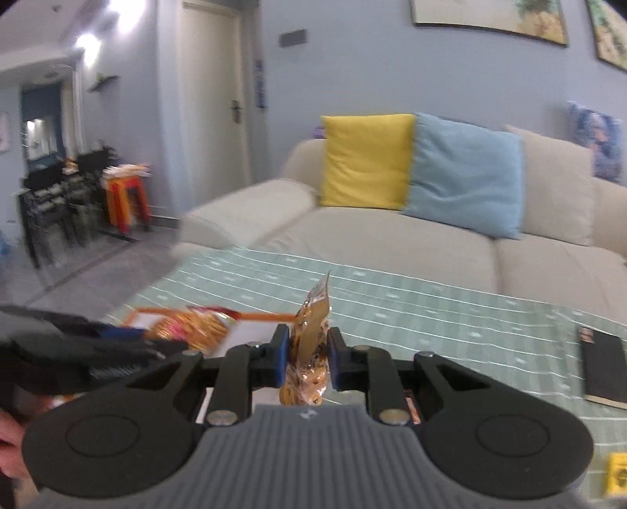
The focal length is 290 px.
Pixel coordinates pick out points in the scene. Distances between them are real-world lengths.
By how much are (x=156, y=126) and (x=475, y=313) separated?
244.0 centimetres

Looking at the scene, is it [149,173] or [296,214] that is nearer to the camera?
[296,214]

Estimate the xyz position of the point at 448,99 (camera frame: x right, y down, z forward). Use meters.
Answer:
(0.629, -0.746, 1.071)

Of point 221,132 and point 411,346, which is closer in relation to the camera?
point 411,346

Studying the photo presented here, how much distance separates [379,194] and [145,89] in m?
2.159

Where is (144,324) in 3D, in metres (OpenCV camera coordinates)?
(-0.260, 0.094, 0.403)

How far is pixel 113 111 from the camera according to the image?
2.176 meters

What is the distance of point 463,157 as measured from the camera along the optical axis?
867 millimetres

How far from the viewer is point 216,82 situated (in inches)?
89.07

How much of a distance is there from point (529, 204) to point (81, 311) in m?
2.160

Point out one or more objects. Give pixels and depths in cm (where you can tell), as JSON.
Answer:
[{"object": "table", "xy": [450, 313], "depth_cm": 53.5}, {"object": "clear packet", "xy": [309, 344]}]

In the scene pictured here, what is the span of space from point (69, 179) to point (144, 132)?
0.894m

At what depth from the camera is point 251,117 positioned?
268.4 cm

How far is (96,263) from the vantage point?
182.6 centimetres

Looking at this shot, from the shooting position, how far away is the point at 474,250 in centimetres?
75.4

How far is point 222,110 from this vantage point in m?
2.439

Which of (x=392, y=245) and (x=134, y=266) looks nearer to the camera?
(x=392, y=245)

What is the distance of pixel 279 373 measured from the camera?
9.3 cm
